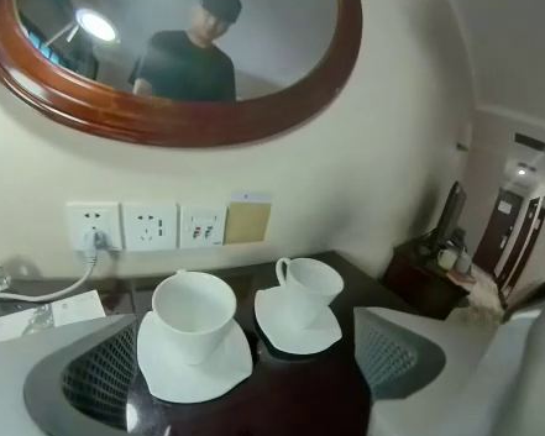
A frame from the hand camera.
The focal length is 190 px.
Determine whether pixel (x=289, y=190) is positioned at a distance of less than 90 cm from the camera. Return a boolean.
True
Which one is more distant from the lens: pixel (x=161, y=98) or pixel (x=241, y=161)?
Pixel (x=241, y=161)
Distance of pixel (x=150, y=113) relative to pixel (x=161, y=98)? Roughly is fine.
Approx. 3 cm
What's the additional depth of pixel (x=268, y=245) compared with pixel (x=242, y=56)? Roughly is fine.
Approx. 20 cm
